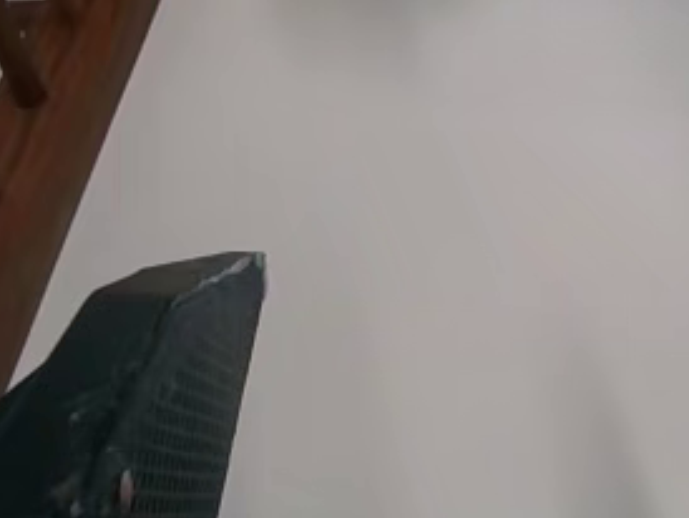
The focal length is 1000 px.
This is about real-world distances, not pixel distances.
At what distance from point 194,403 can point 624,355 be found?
14.5cm

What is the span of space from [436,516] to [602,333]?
2.20 inches

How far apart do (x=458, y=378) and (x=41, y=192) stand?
108mm

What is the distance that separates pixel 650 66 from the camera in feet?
0.896

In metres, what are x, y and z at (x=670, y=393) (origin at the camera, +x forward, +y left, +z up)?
(0.203, -0.069, -0.029)

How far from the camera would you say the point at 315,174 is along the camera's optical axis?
0.259 m

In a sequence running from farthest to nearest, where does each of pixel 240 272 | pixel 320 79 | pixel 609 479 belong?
pixel 320 79 > pixel 609 479 > pixel 240 272

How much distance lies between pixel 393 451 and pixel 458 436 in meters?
0.014

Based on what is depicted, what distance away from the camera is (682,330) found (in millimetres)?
212

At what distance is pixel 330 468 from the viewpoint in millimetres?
203

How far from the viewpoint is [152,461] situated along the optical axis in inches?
2.98

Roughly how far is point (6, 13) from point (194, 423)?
0.628 ft

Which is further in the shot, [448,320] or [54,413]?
[448,320]

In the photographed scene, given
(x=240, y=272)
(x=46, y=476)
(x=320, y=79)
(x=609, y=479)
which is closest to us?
(x=46, y=476)

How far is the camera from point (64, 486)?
0.065 m

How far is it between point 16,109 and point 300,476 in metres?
0.123

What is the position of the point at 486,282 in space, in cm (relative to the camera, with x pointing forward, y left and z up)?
(22.8, -3.3, -0.6)

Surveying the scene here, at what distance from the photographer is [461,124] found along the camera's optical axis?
0.265 m

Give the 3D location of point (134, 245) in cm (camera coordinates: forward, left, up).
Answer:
(25.6, 5.1, 0.3)

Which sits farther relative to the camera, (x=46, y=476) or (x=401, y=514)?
(x=401, y=514)

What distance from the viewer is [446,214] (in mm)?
243

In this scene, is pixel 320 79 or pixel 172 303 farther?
pixel 320 79

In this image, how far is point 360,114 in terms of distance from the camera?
0.273 m
